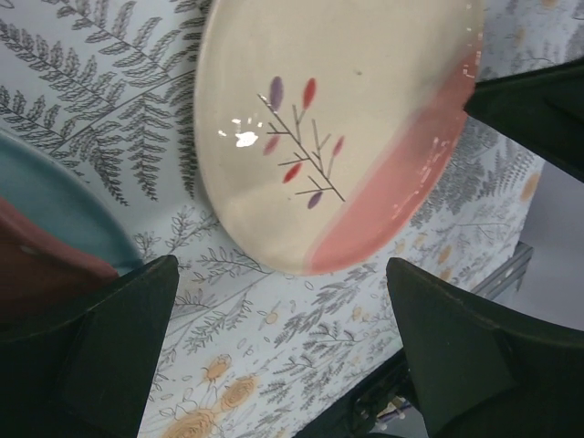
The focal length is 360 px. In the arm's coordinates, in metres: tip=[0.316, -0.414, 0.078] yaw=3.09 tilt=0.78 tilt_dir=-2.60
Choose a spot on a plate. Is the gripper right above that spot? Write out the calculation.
Plate: pixel (331, 118)
Going straight down, the gripper lands at: (230, 229)
Offset right in the picture ≈ 0.067 m
Offset up in the picture ≈ 0.047 m
Picture right, in the arm's axes = (cos(yaw), sin(yaw)) = (cos(3.09), sin(3.09)) = (-0.999, 0.052)
Picture up, in the arm's axes = (-sin(yaw), cos(yaw)) = (-0.052, -0.999)
Move = offset right × picture right + offset up × picture up = 0.067 × (-0.999, 0.052) + 0.047 × (-0.052, -0.999) = (-0.069, -0.043) m
Target = tip + move = (0.316, -0.414) + (-0.069, -0.043) = (0.247, -0.457) m
Length of the move = √((-0.069)² + (-0.043)²) = 0.081 m
Lined up (within 0.02 m)? 0.081 ≥ 0.02, so no
